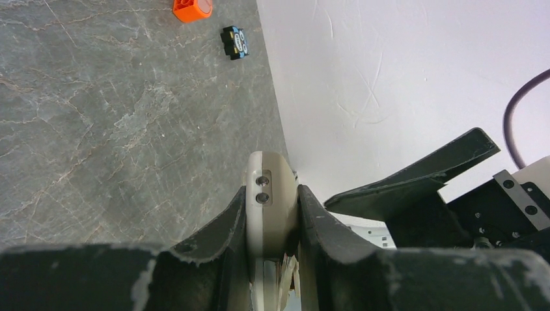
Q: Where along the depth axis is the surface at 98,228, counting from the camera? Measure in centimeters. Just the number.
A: 22.3
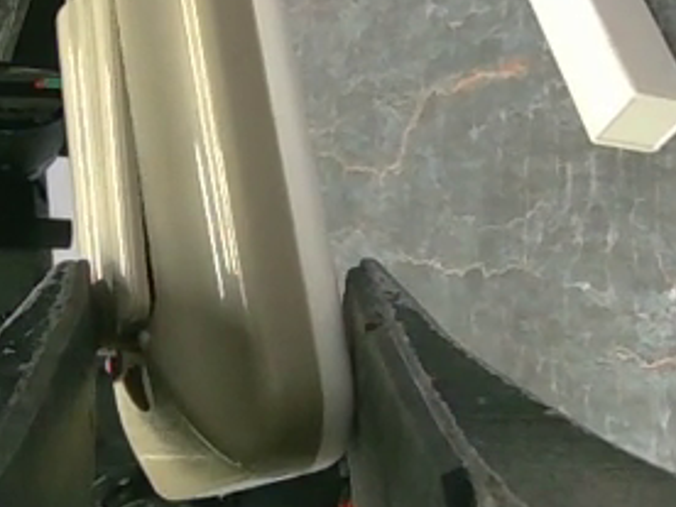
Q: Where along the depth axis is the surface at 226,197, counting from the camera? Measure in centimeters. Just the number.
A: 13.0
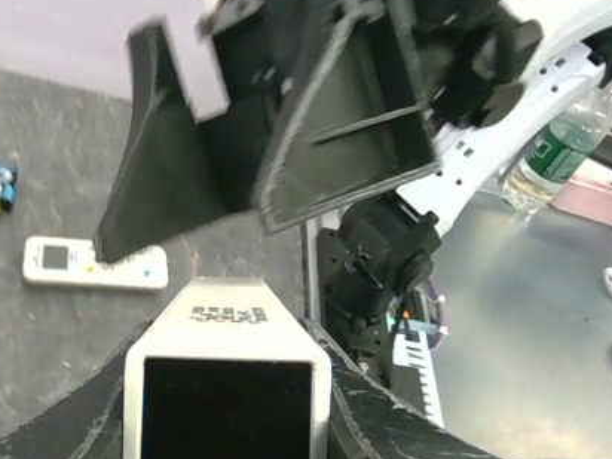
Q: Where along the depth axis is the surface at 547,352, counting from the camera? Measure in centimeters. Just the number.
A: 73.6
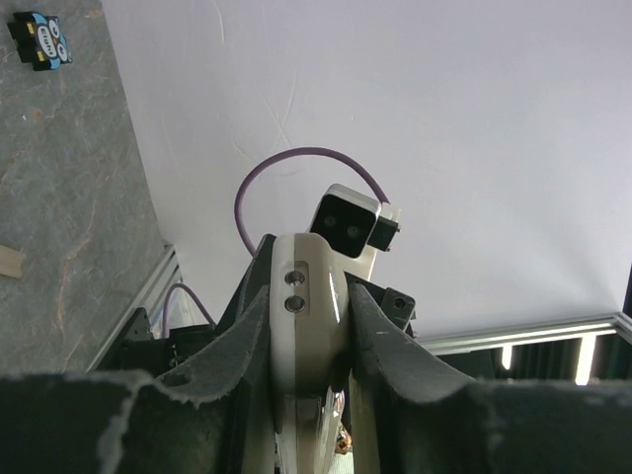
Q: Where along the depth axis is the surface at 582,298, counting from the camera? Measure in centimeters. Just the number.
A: 90.6
